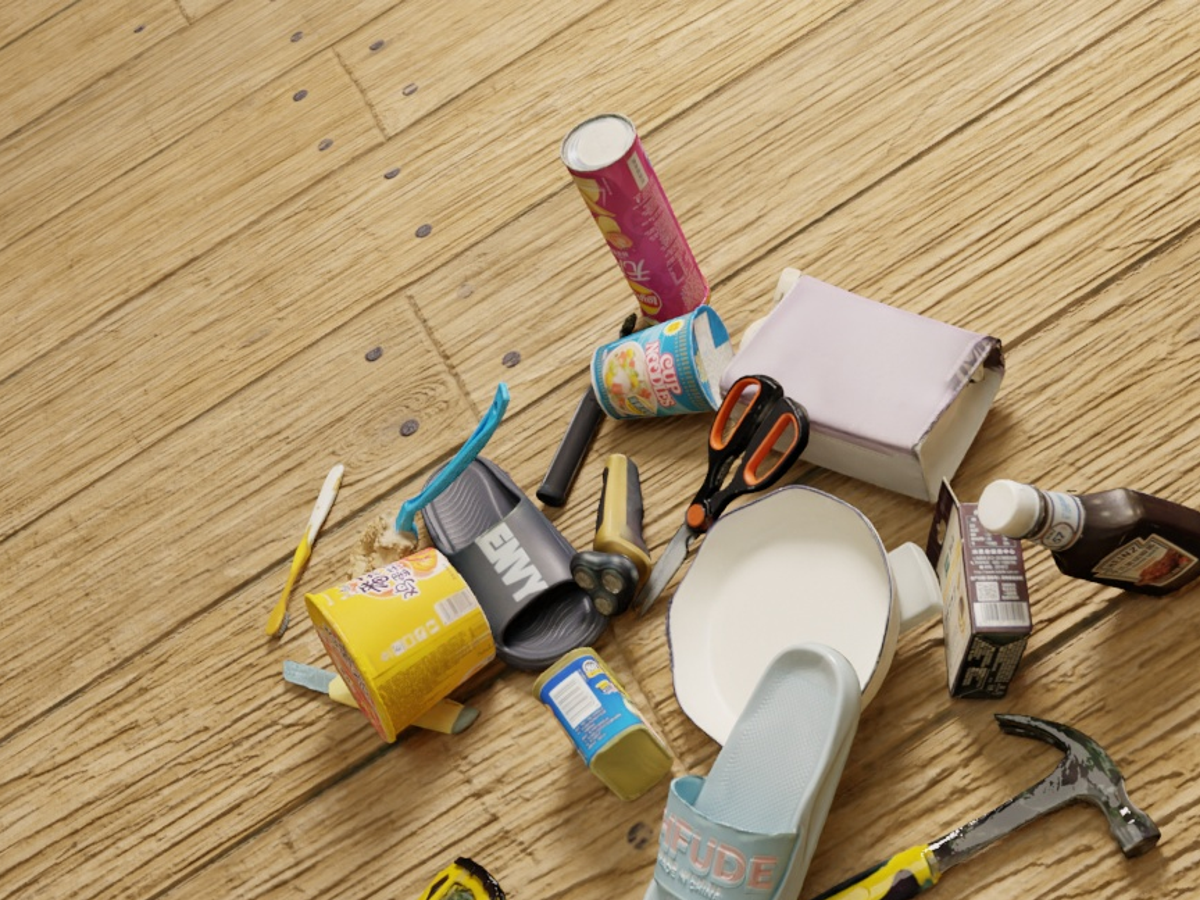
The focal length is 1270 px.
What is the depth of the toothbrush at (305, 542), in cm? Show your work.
Edges: (339, 464), (271, 636)
Physical size across the line of sight ≈ 17.6 cm
Size in pixels = √((339 - 271)² + (636 - 464)²) = 185 px
Depth = focal length · physical size / size in pixels = 1270 · 17.6 / 185 = 120.8 cm
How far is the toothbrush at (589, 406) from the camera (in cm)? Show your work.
Edges: (633, 313), (546, 506)
Physical size across the line of sight ≈ 19.8 cm
Size in pixels = √((633 - 546)² + (506 - 313)²) = 212 px
Depth = focal length · physical size / size in pixels = 1270 · 19.8 / 212 = 118.6 cm
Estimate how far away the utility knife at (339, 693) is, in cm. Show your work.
Edges: (282, 675), (472, 722)
Physical size across the line of sight ≈ 16.8 cm
Size in pixels = √((472 - 282)² + (722 - 675)²) = 196 px
Depth = focal length · physical size / size in pixels = 1270 · 16.8 / 196 = 108.9 cm
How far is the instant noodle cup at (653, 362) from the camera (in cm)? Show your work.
Edges: (591, 361), (731, 361)
Physical size across the line of sight ≈ 12.6 cm
Size in pixels = 731 - 591 = 140 px
Depth = focal length · physical size / size in pixels = 1270 · 12.6 / 140 = 114.3 cm
